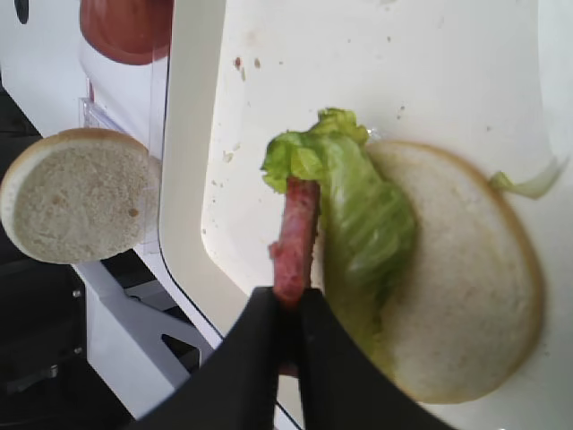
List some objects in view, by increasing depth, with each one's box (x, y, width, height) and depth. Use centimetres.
- onion piece: [489, 157, 80, 43], 12.5 cm
- green lettuce leaf: [261, 108, 155, 245], 13.0 cm
- round bread bun: [367, 142, 176, 262], 13.5 cm
- white plastic tray: [160, 0, 413, 430], 13.5 cm
- red bowl: [80, 0, 94, 65], 21.3 cm
- clear plastic container: [80, 0, 94, 254], 21.6 cm
- round bread bun: [0, 128, 160, 135], 26.2 cm

